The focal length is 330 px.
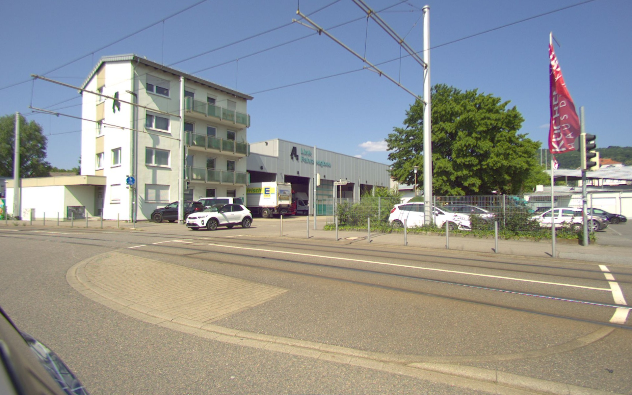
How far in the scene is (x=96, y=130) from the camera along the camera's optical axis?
1117 inches

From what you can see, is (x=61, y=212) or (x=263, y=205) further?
(x=263, y=205)

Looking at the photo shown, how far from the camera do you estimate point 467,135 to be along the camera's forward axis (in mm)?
26846

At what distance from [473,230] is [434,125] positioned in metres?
19.3

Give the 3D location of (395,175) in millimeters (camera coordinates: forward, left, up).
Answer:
(30294, -7776, 1897)

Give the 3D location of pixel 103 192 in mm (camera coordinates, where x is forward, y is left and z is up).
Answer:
(26742, 16877, 311)

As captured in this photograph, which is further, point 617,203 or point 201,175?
point 617,203

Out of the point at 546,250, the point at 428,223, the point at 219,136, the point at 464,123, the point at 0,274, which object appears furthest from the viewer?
the point at 219,136

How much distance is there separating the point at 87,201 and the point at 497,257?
99.9 feet

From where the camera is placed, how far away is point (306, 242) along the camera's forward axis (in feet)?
43.4

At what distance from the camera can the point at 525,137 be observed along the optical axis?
27941 millimetres

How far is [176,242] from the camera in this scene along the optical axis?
40.9 feet

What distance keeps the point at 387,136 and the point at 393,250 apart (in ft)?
78.5

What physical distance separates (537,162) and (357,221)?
1976 centimetres

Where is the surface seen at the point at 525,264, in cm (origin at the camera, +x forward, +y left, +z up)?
(795, -519, -159)

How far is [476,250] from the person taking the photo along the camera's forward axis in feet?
33.4

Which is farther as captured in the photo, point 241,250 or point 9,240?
point 9,240

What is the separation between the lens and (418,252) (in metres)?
10.0

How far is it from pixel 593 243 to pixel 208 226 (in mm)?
16586

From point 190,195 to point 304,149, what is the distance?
16.3m

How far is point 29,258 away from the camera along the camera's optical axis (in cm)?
872

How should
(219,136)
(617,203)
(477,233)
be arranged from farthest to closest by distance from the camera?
1. (617,203)
2. (219,136)
3. (477,233)

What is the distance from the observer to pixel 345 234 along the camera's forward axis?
15170 mm
